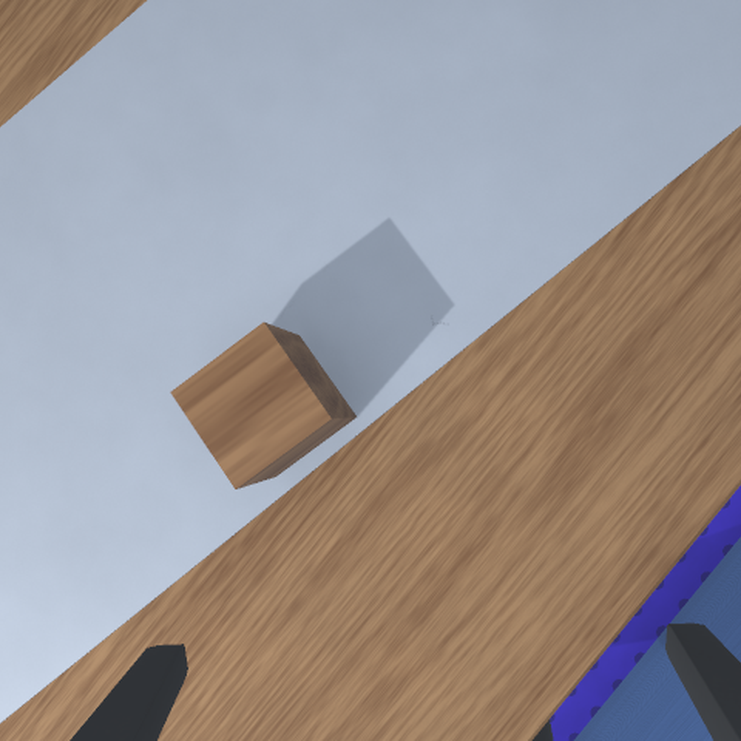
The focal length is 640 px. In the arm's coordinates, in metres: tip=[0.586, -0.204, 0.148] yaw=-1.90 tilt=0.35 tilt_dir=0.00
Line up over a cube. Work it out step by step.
Cube: pixel (263, 405)
Spot straight below the gripper: (464, 514)
Gap right in the picture ≈ -0.071 m
Gap up in the picture ≈ 0.049 m
Picture right, in the arm's axes = (cos(yaw), sin(yaw)) = (cos(-1.90), sin(-1.90)) = (-0.323, -0.946)
Picture up, in the arm's axes = (-sin(yaw), cos(yaw)) = (0.946, -0.323)
Move = gap right · picture right + gap up · picture up = -0.071 · (-0.323, -0.946) + 0.049 · (0.946, -0.323) = (0.069, 0.051) m
Goal = tip + move = (0.586, -0.204) + (0.069, 0.051) = (0.655, -0.153) m
Distance to move = √(0.069² + 0.051²) = 0.086 m
Lined up before the move (within 0.02 m)? 0.086 ≥ 0.02, so no
